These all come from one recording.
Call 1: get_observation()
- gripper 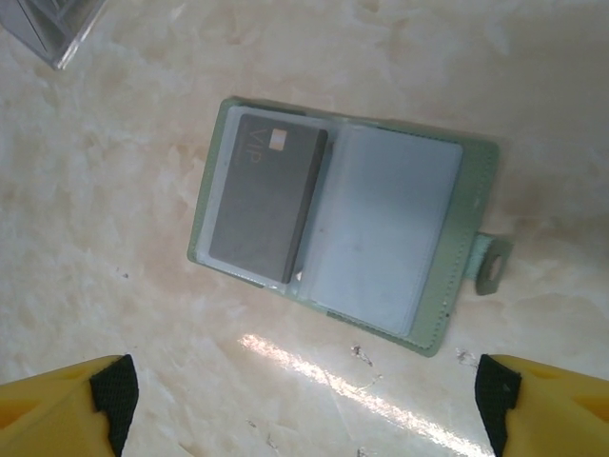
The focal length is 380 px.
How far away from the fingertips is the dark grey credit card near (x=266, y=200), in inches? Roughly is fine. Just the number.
5
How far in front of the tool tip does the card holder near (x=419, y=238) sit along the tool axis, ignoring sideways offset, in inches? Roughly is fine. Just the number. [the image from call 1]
4
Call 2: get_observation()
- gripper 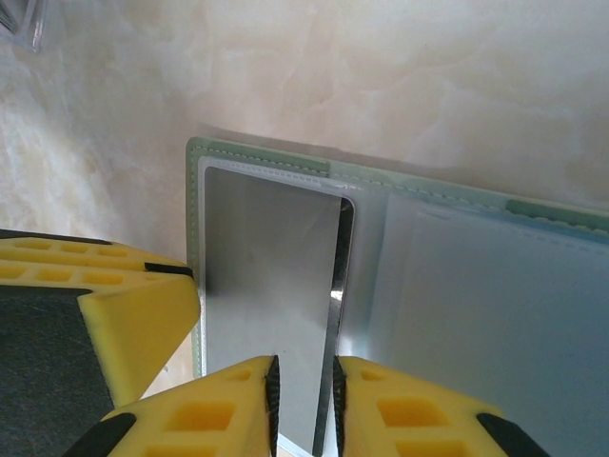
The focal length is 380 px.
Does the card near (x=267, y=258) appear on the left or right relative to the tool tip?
left
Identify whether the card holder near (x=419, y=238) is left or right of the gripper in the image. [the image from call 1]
right
